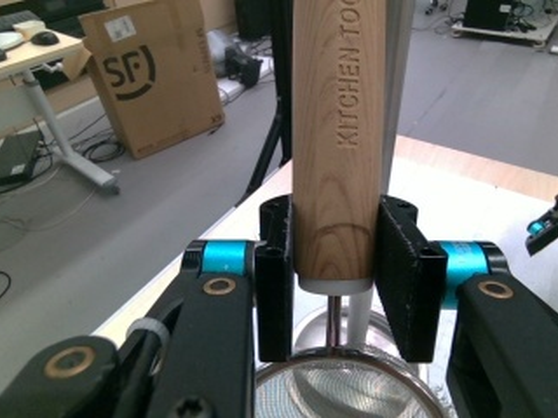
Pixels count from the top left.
Please determine how far apart the point at column 381, row 310 and the point at column 142, row 204 are. Measure in feet. Format: JSON
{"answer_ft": 4.5}

Any idea how far the strainer at column 339, row 138 is from the point at column 63, row 150? Measure in feet. Format: JSON
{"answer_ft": 6.6}

Tell me how far into the scene the strainer at column 339, row 138 sits, measured from the camera. Measure in feet. Format: JSON
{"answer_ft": 0.3}

What depth would a depth sensor at the camera report for the point at column 89, row 168? Measure in feet. Format: JSON
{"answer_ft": 5.7}

